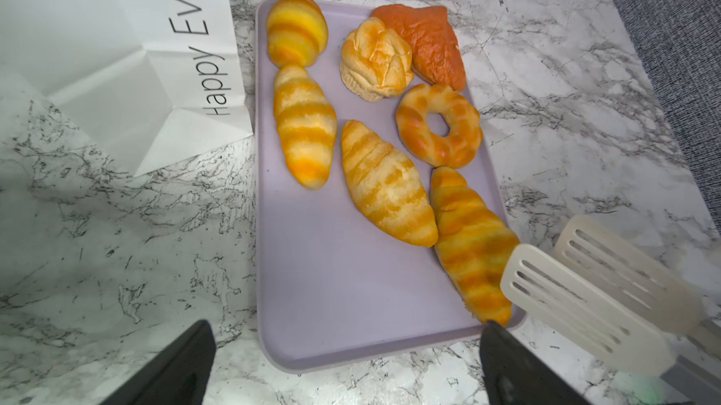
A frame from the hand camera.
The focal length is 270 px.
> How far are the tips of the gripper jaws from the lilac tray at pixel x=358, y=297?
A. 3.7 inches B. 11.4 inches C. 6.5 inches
C
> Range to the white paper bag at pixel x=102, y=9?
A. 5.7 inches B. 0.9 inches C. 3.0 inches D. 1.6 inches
A
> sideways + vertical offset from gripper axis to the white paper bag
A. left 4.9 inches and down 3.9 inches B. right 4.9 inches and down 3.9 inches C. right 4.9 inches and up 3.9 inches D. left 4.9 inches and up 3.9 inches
D
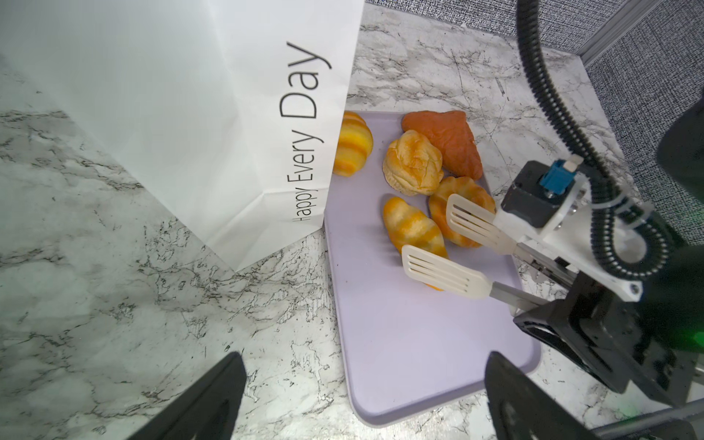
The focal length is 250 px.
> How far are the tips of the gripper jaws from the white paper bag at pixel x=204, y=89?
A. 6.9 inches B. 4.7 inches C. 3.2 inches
B
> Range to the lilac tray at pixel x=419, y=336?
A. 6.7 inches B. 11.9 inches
B
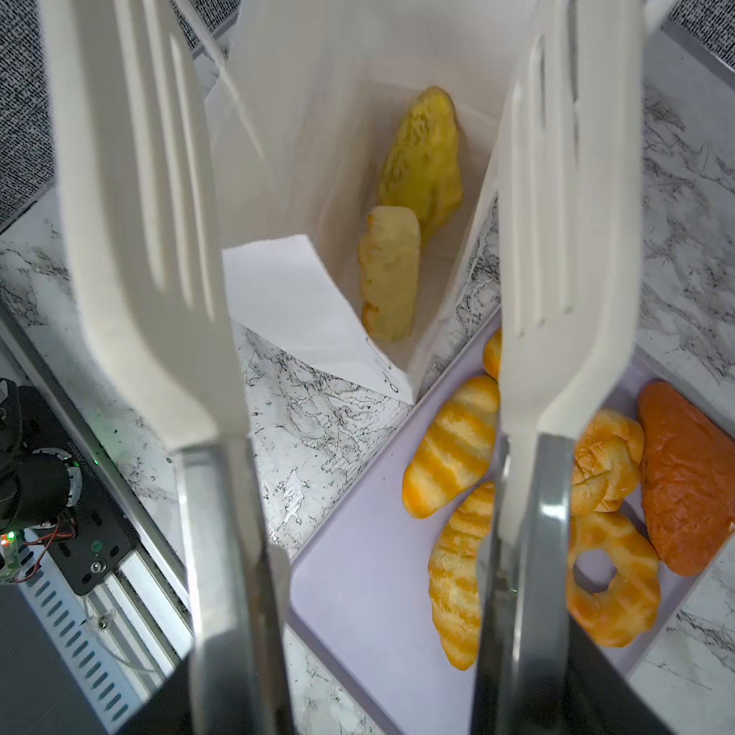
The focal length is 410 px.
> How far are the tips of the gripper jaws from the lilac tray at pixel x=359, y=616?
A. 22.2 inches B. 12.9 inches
B
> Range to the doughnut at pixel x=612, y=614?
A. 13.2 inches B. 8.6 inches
A
